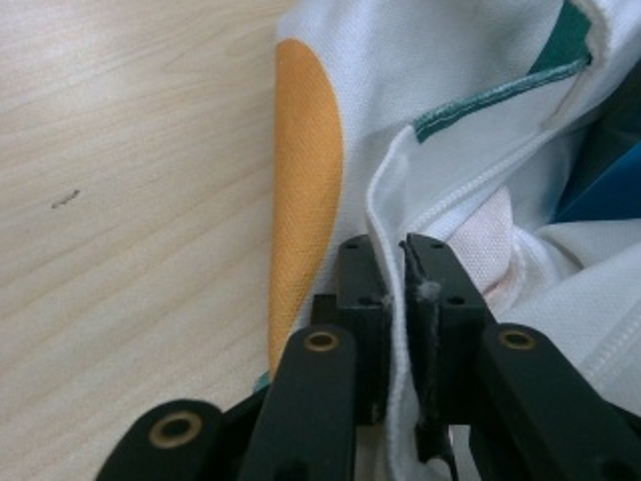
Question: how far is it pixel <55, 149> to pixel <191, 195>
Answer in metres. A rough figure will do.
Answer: about 0.05m

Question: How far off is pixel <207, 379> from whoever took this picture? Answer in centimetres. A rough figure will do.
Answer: about 12cm

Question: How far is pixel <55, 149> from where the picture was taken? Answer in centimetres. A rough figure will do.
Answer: about 15cm

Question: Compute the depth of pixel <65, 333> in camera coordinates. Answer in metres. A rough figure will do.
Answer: about 0.13m

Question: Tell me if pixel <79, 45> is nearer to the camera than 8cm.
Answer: no

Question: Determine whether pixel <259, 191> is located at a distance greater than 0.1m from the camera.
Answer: yes

